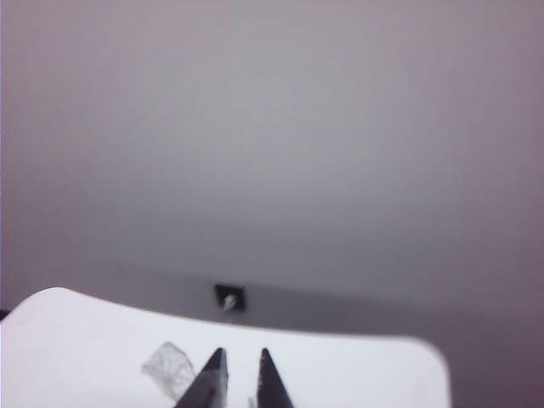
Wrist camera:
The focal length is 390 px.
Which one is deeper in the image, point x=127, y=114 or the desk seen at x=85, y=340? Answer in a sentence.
In this photo, of the desk seen at x=85, y=340 and point x=127, y=114, the more distant one is point x=127, y=114.
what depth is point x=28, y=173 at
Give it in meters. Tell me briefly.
Point x=28, y=173 is at a depth of 1.041 meters.
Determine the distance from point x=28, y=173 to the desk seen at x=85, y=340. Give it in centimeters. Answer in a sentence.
In the real scene, point x=28, y=173 and the desk seen at x=85, y=340 are separated by 62.5 centimeters, point to point.
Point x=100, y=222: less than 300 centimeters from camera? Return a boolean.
true
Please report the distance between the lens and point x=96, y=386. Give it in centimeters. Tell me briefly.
Measured from the camera, point x=96, y=386 is 55.2 centimeters away.
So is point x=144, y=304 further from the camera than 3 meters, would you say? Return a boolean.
false
